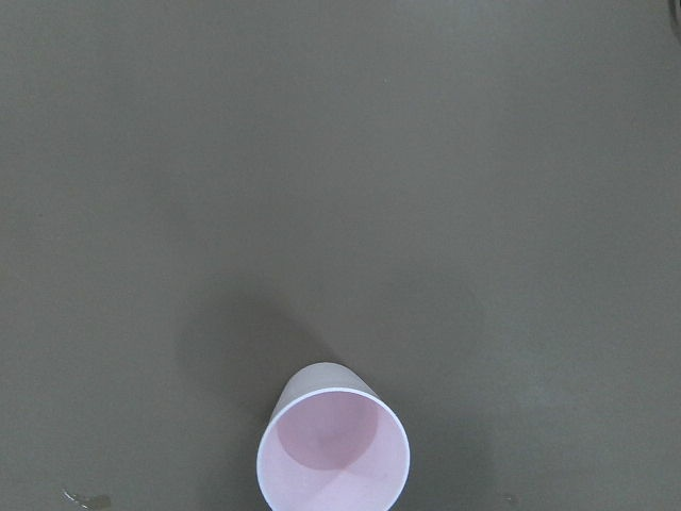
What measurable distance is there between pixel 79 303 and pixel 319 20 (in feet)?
0.764

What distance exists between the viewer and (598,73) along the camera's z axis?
0.333 meters

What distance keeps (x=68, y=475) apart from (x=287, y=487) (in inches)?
5.87

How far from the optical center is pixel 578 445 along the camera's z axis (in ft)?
1.157

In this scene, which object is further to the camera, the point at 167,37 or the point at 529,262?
the point at 529,262

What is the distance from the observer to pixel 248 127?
12.28 inches

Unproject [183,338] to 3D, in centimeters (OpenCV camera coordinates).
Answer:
(-10.1, 5.1, 31.7)

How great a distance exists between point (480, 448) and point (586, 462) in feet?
0.266

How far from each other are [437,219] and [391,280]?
5.1cm

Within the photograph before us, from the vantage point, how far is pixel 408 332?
0.333m

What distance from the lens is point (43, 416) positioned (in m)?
0.312

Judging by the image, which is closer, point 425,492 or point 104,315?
point 104,315

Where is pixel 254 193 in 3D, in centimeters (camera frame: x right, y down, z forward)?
(-5.5, -4.2, 31.5)

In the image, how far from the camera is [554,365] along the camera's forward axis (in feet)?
1.135

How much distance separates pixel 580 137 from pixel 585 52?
5.6 cm

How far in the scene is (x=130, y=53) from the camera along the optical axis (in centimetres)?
30.1

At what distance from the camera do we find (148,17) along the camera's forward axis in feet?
0.987

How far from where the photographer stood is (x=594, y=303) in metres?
0.346

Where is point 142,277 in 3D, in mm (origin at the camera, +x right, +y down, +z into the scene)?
(-125, 12, 312)

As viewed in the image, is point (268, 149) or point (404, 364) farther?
point (404, 364)

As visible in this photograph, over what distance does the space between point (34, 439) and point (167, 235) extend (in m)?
0.154
